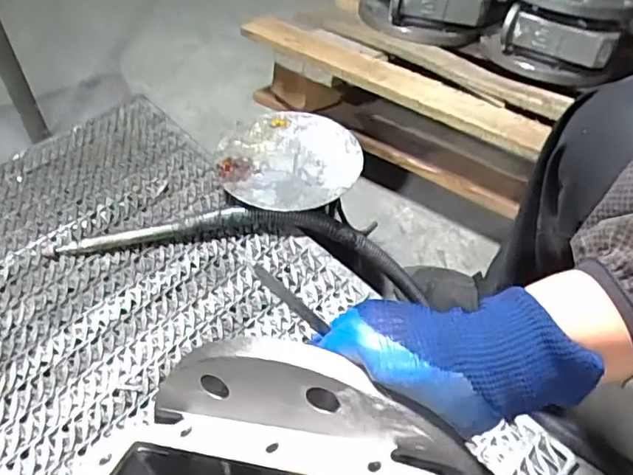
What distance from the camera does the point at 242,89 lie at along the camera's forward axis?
110.8 centimetres

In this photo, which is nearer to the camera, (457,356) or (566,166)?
(457,356)

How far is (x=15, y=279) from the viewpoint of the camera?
1.897ft

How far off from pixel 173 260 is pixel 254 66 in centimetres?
60.7

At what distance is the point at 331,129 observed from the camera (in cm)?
67.8

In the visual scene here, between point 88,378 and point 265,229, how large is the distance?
9.17 inches

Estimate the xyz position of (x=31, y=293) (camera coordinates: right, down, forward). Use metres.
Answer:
(-0.290, 0.057, 0.570)

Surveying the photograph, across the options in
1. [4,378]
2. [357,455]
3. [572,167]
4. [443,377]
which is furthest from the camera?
[4,378]

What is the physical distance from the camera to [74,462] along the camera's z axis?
46.3 cm

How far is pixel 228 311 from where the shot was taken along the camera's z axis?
1.848ft

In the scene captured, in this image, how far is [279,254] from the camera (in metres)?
0.606

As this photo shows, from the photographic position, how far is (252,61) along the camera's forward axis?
1087 mm

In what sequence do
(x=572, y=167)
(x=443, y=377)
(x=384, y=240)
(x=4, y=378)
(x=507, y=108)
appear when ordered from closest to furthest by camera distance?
1. (x=443, y=377)
2. (x=572, y=167)
3. (x=4, y=378)
4. (x=507, y=108)
5. (x=384, y=240)

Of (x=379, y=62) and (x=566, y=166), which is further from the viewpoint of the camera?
(x=379, y=62)

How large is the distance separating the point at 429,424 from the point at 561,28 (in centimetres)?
70.3

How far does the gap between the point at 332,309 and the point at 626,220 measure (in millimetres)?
332

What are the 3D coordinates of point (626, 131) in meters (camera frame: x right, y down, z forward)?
(0.200, -0.068, 0.361)

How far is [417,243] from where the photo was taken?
883 millimetres

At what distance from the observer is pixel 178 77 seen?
1.087m

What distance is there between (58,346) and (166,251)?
0.463 feet

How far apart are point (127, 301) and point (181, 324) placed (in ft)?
0.211

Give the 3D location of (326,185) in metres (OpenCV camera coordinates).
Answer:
(0.011, -0.057, 0.617)

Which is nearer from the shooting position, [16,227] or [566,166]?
[566,166]
